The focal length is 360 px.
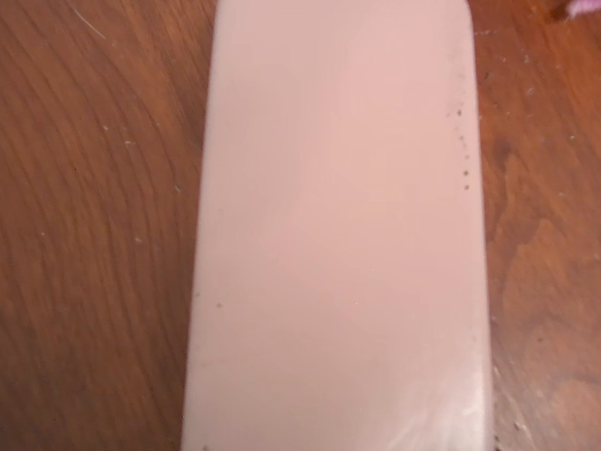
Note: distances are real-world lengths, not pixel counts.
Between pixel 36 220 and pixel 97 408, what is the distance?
0.181ft

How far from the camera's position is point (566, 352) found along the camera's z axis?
101 millimetres

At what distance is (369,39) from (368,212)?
45mm

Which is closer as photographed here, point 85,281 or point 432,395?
point 432,395

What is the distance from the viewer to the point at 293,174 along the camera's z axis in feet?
0.291

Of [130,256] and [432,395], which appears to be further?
[130,256]

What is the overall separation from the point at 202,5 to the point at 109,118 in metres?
0.048

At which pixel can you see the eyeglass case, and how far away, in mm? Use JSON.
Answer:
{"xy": [338, 233], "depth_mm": 83}

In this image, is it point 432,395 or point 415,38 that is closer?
point 432,395

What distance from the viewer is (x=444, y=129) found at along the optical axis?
8.9 centimetres

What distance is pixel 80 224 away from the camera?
0.385ft

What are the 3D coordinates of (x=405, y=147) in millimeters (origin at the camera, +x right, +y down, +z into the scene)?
(27, -18, 88)

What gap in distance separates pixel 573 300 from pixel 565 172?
0.041 metres

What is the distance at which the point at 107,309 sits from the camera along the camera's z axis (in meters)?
0.111

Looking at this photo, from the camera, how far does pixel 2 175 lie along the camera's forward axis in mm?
123

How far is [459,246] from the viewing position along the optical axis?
8.1cm

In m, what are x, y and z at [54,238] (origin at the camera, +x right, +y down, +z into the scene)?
(-0.071, 0.004, 0.117)

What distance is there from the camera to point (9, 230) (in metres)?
0.118
